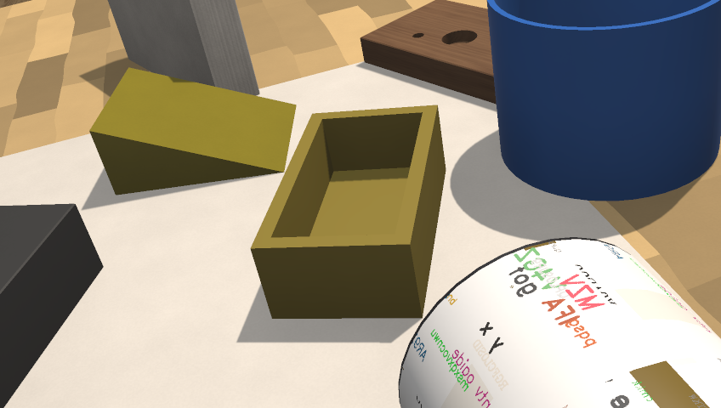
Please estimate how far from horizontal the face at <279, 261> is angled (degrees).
90 deg

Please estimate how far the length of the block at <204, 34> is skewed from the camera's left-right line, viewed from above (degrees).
52 deg

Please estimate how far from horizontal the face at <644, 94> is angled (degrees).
90 deg

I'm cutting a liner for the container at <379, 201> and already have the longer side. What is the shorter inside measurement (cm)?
4 cm

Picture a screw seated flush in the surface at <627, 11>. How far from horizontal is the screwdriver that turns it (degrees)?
1 deg

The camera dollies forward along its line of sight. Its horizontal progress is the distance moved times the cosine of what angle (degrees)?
33 deg

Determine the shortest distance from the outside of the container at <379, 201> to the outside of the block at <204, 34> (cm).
10 cm

